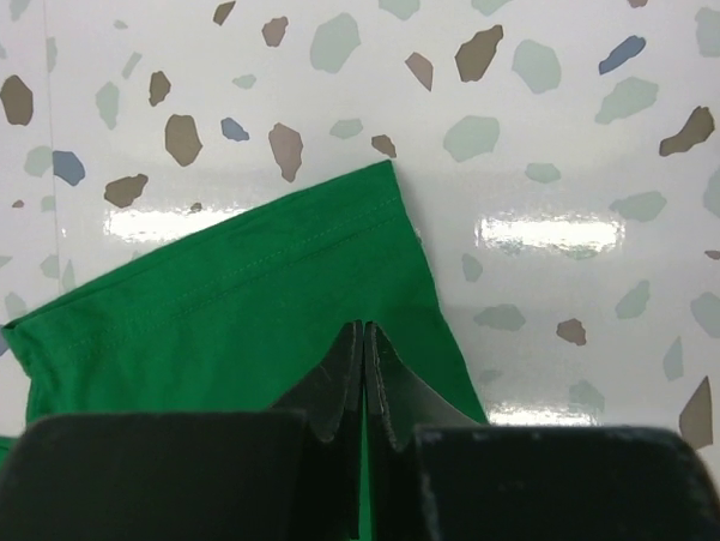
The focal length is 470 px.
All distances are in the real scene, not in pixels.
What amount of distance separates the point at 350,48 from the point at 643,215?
0.116 metres

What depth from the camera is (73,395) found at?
190 mm

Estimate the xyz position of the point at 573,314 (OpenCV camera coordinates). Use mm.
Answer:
(75, 16, 164)

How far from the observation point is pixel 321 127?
16.9 cm

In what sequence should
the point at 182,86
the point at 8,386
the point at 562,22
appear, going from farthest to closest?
1. the point at 8,386
2. the point at 182,86
3. the point at 562,22

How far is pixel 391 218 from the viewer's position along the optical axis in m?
0.166

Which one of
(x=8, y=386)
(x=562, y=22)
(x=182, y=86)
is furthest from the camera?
(x=8, y=386)

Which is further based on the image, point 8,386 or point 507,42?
point 8,386

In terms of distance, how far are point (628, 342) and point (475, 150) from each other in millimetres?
86

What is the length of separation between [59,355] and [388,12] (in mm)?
181

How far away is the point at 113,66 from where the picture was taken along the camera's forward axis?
17.8 centimetres

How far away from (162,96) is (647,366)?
0.659ft

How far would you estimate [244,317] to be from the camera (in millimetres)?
180

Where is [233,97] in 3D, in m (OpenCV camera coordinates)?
(-0.046, -0.063, 0.173)

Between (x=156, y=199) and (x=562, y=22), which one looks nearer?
(x=562, y=22)

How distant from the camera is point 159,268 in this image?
7.19 inches

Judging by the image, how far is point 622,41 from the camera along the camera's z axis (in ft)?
0.498

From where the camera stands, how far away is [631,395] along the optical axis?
16.4cm

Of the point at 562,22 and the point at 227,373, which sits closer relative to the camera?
the point at 562,22

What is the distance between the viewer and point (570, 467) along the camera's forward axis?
0.031 metres

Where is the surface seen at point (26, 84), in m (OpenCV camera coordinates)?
(-0.129, -0.072, 0.184)

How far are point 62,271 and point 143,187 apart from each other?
50 mm
